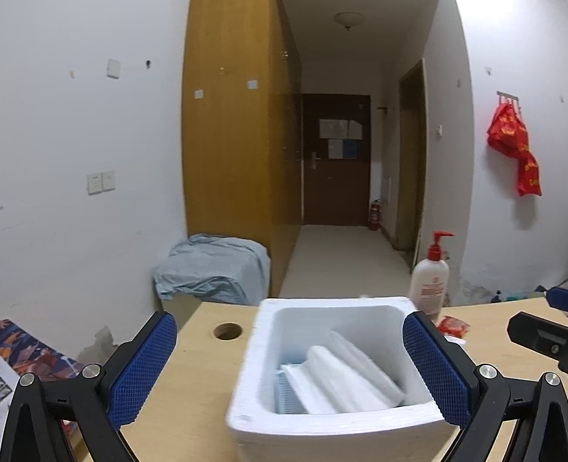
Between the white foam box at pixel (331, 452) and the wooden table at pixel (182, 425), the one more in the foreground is the white foam box.
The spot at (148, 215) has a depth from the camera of 134 cm.
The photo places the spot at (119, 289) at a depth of 110 cm.
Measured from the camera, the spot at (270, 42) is 144 cm away.
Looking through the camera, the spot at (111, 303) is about 103 cm away.
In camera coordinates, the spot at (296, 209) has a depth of 326 cm.
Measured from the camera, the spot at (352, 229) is 402 cm away.
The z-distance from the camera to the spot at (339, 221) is 422 cm.
